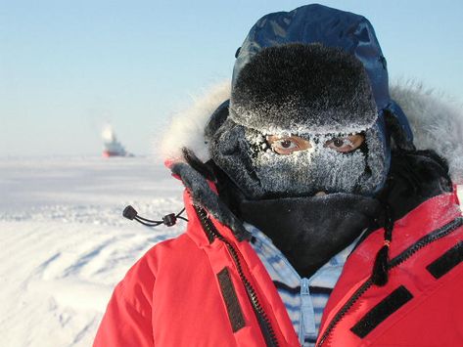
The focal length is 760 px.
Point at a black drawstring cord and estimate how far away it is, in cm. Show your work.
Position in the image: (384, 251)
Endpoints: (379, 285), (389, 205)
Size in pixels = sqrt((389 - 379)^2 + (285 - 205)^2) = 81 px
Real size ≈ 11.5 cm
Depth = focal length * real size / size in pixels = 760 * 11.5 / 81 = 107.9 cm
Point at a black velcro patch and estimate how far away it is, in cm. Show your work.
Position in the image: (230, 300)
Endpoints: (222, 269), (239, 328)
Size in pixels = sqrt((239 - 222)^2 + (328 - 269)^2) = 61 px
Real size ≈ 9.1 cm
Depth = focal length * real size / size in pixels = 760 * 9.1 / 61 = 113.4 cm
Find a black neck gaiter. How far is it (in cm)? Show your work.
Position in the image: (311, 225)
Endpoints: (244, 220), (373, 222)
Size in pixels = sqrt((373 - 244)^2 + (222 - 220)^2) = 129 px
Real size ≈ 19.5 cm
Depth = focal length * real size / size in pixels = 760 * 19.5 / 129 = 114.9 cm
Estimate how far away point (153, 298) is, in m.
1.169
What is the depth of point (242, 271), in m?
1.128
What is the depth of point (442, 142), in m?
1.243
